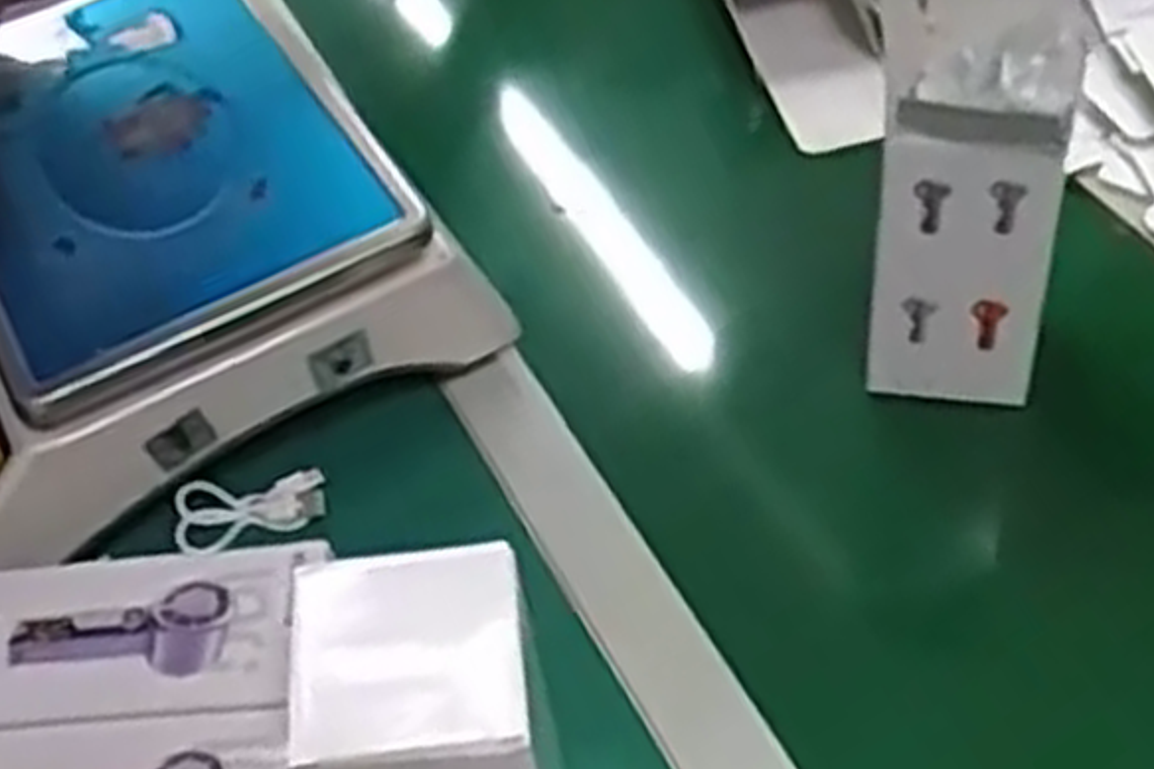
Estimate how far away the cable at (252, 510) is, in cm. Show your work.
Endpoints: (176, 519), (325, 503)
Actual size ≈ 6.9 cm
Size in pixels = √((325 - 176)² + (519 - 503)²) = 150 px
Focal length ≈ 1560 px
Distance from the camera = focal length · actual size / size in pixels = 1560 · 6.9 / 150 = 71.8 cm
